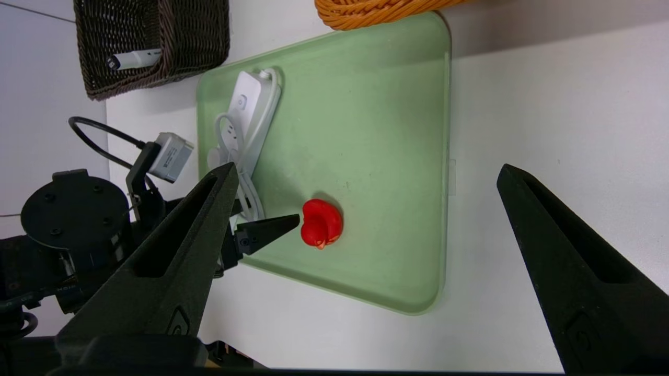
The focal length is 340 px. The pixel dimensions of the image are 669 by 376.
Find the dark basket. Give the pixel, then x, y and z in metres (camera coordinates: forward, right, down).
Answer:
[177,47], at (0.386, -0.183, -0.164)

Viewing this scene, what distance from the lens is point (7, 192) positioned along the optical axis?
25.74 inches

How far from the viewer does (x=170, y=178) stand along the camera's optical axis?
313 millimetres

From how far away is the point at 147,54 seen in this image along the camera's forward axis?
0.378 m

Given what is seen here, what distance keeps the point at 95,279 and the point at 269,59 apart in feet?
0.973

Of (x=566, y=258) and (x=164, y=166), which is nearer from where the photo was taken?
(x=566, y=258)

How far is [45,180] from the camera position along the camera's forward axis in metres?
0.698

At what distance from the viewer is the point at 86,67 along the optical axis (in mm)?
547

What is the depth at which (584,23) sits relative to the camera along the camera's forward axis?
0.225 metres

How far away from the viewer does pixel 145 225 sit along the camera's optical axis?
29.4 centimetres

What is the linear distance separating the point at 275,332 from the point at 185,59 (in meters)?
0.361

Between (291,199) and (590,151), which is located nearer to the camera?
(590,151)

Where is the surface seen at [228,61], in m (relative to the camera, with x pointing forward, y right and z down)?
(0.470, -0.151, -0.179)

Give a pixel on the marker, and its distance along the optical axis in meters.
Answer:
(133, 58), 0.361 meters

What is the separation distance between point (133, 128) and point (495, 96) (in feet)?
2.260

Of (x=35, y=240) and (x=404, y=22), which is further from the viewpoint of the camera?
(x=404, y=22)

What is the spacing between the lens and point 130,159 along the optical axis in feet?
2.297

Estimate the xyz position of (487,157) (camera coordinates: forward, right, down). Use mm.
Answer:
(267, 119, -26)

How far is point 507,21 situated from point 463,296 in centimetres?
22.0
